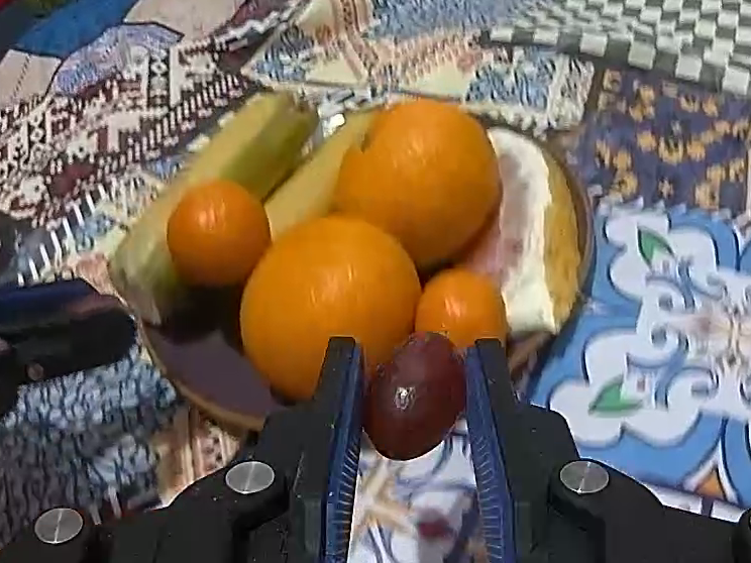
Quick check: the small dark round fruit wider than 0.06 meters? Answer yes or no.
No.

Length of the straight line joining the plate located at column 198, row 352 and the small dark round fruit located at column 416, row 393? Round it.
0.14 meters.

